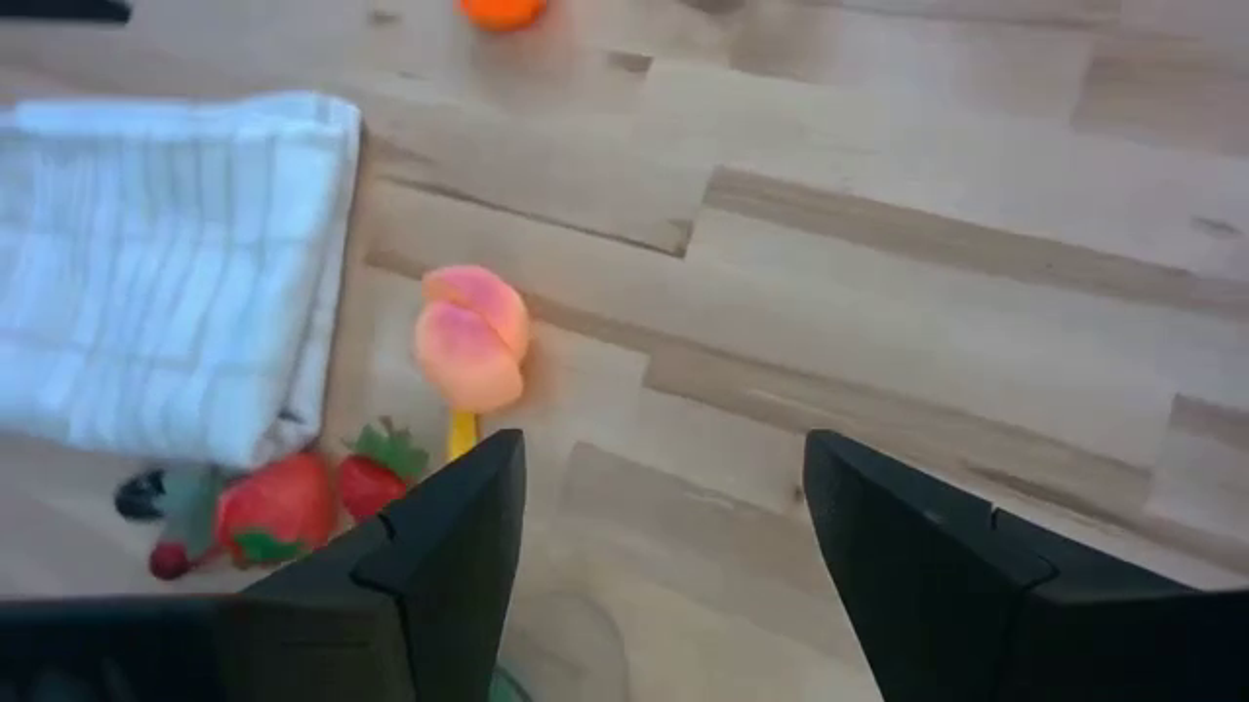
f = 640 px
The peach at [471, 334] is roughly 4.6 centimeters across.
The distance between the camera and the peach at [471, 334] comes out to 24.9 centimeters.
